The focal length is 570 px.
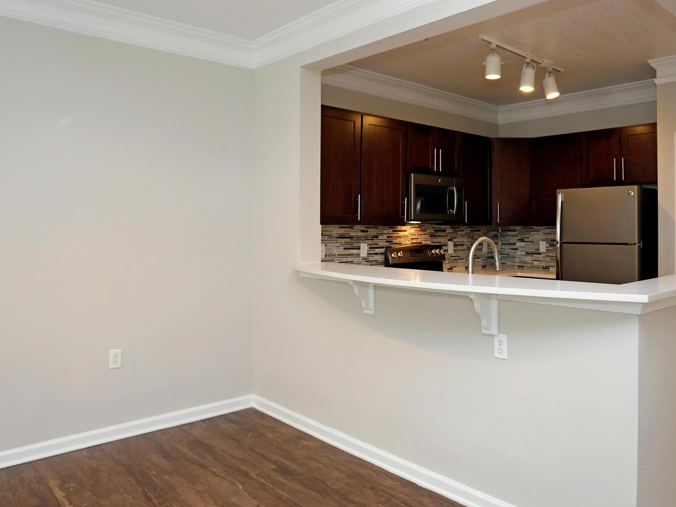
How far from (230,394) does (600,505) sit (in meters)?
2.50

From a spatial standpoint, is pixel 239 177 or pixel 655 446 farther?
pixel 239 177

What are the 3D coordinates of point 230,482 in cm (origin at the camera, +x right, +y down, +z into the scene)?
(-53, 113, 291)

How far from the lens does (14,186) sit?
3.11 metres

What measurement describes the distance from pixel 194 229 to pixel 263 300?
2.21 feet

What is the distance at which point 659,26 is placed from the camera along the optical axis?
341 centimetres

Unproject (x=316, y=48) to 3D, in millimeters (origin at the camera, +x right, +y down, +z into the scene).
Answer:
(-132, -1244, 3434)

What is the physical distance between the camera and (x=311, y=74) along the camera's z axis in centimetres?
363

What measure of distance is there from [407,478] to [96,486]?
5.02ft

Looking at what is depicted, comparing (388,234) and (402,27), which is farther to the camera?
(388,234)

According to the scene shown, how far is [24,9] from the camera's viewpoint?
10.1 ft

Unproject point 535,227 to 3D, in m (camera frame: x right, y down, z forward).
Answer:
(2.01, -0.27, 5.77)

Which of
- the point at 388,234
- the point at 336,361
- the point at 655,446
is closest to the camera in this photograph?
the point at 655,446

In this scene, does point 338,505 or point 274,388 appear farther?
point 274,388

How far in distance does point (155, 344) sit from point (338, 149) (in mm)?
1837

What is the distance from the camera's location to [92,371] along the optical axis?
3410mm

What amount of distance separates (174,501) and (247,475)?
394 mm

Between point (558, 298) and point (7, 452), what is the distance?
9.52ft

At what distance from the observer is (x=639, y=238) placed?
13.4ft

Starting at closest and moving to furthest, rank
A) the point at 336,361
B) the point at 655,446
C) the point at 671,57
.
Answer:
the point at 655,446 → the point at 336,361 → the point at 671,57

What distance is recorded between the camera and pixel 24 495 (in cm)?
281

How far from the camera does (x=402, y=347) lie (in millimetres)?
2996

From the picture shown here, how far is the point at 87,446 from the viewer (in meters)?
3.37
